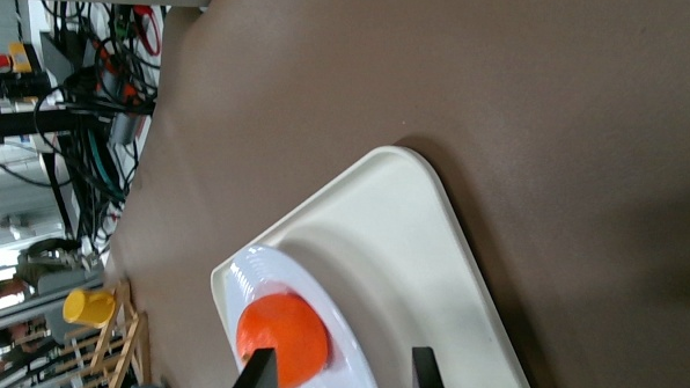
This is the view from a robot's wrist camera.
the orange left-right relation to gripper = Left.
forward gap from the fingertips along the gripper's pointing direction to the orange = 0.175 m.
